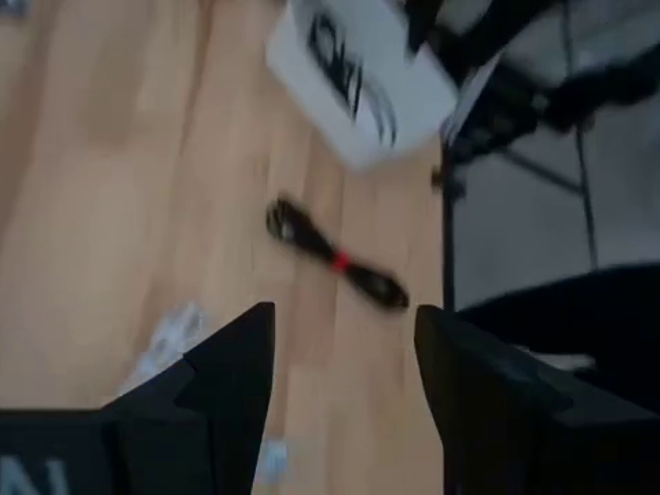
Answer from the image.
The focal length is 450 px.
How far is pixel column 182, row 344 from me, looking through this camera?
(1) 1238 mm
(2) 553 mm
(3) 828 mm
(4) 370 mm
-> (4) 370 mm
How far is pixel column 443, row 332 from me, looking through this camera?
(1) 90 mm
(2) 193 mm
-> (1) 90 mm
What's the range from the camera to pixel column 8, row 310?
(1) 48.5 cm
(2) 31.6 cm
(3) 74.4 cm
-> (2) 31.6 cm
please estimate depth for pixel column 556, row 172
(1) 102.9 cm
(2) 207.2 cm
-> (2) 207.2 cm
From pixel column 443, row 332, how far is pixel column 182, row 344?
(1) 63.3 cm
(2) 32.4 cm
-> (2) 32.4 cm
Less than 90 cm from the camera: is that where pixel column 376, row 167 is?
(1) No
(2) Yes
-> (2) Yes
